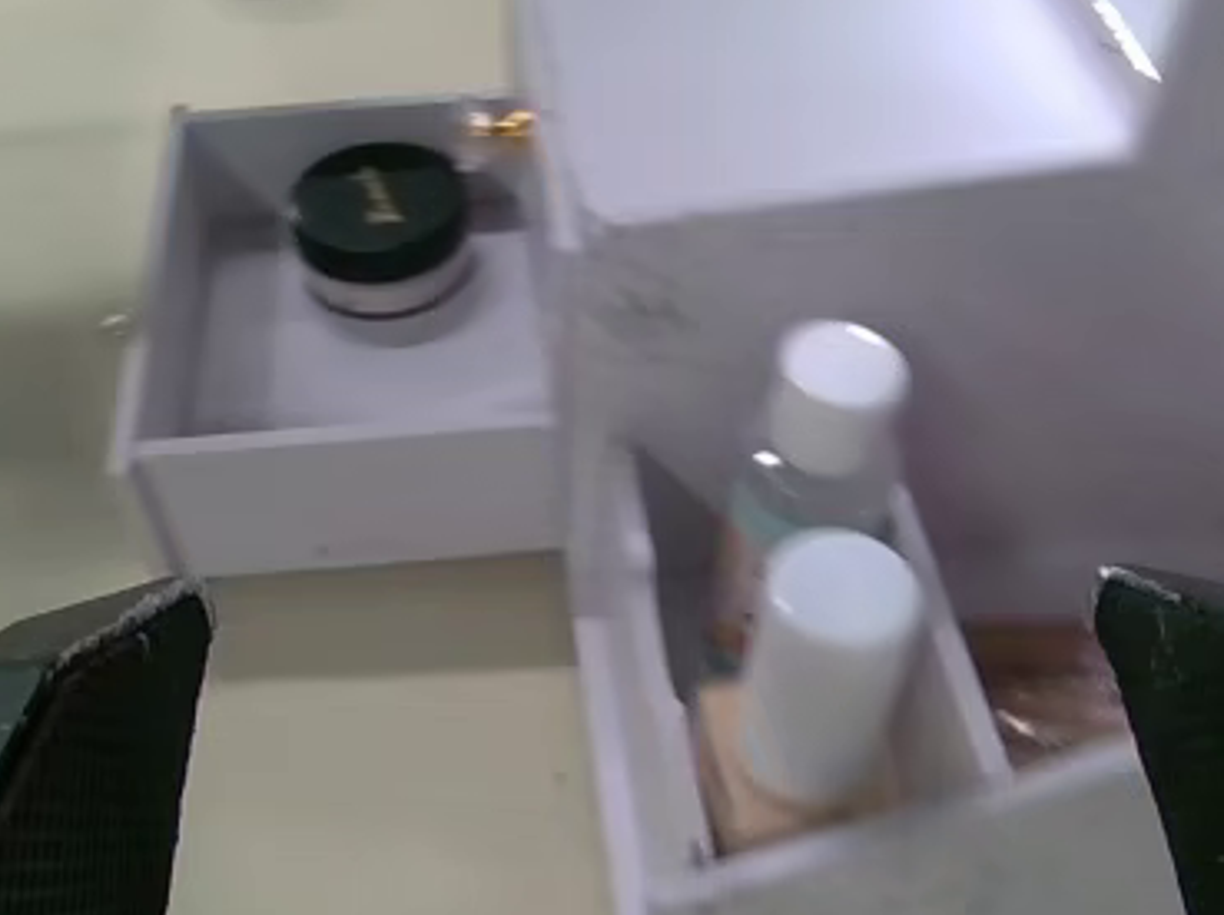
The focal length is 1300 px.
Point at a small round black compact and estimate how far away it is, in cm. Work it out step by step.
Pixel: (383, 207)
Edges: (293, 230), (466, 230)
Span in the image = 466 − 293 = 173 px
Actual span ≈ 4.9 cm
Distance from the camera = focal length × actual span / span in the image = 1300 × 4.9 / 173 = 36.8 cm
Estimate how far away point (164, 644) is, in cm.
9.1
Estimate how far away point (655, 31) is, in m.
0.301
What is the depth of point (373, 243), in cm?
36.7
